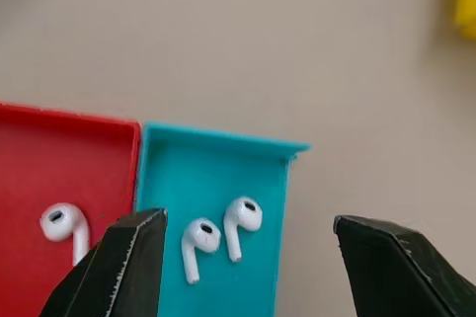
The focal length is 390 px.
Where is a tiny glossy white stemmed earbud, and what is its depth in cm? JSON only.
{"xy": [63, 221], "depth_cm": 16.2}
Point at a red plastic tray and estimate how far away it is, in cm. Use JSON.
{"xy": [37, 158], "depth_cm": 17.1}
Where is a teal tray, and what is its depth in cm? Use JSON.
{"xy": [184, 180], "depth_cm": 18.2}
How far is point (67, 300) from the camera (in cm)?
6.4
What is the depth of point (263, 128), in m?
0.194
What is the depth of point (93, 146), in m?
0.174
